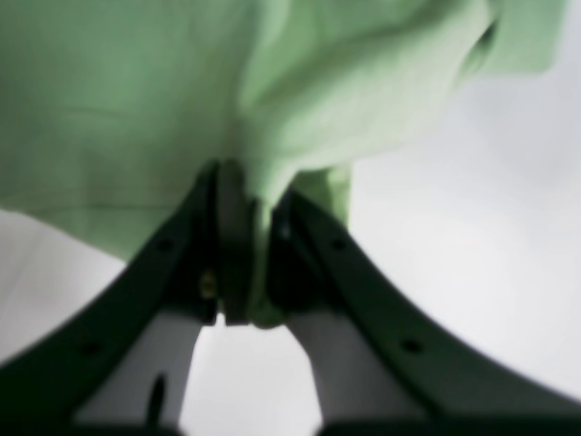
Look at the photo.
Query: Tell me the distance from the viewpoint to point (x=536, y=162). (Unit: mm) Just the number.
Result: 215
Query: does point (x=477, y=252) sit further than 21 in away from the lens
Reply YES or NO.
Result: NO
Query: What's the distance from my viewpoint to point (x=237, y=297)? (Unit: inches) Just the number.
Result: 3.9
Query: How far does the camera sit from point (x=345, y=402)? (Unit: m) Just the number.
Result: 0.076
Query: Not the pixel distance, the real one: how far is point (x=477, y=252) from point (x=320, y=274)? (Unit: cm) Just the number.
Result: 16.8
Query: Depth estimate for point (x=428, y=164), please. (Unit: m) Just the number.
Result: 0.211
